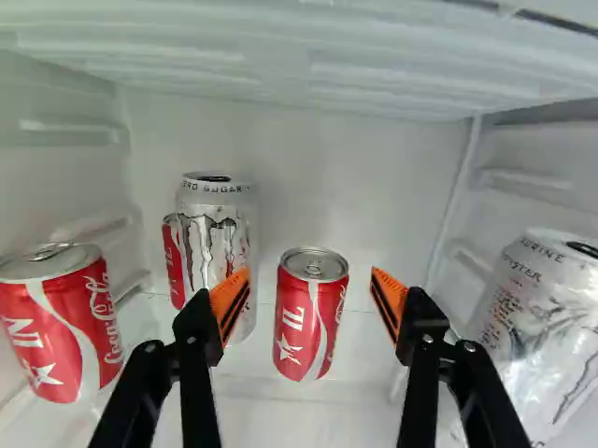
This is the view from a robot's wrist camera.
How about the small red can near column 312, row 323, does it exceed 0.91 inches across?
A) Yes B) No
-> A) Yes
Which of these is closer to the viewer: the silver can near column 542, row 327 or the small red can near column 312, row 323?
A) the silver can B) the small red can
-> A) the silver can
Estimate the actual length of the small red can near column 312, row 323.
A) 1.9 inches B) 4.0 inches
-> B) 4.0 inches
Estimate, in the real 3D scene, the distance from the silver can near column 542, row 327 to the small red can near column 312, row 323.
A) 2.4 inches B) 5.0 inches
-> B) 5.0 inches
